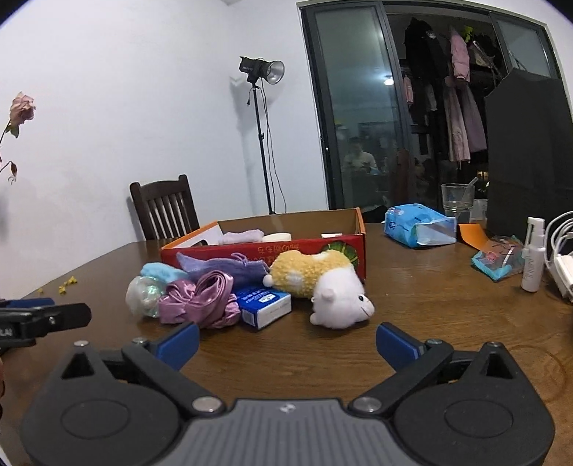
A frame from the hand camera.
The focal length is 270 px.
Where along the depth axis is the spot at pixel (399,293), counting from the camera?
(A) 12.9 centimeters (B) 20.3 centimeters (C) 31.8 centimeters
(C) 31.8 centimeters
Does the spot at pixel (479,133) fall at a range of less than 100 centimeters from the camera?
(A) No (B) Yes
(A) No
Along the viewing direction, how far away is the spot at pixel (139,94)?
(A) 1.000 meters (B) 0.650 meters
(A) 1.000 meters
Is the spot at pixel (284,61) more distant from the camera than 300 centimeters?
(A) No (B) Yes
(A) No
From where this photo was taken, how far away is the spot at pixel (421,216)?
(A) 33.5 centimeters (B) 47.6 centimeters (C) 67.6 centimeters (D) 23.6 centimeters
(B) 47.6 centimeters
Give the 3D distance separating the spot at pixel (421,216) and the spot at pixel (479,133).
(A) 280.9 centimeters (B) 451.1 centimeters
(A) 280.9 centimeters
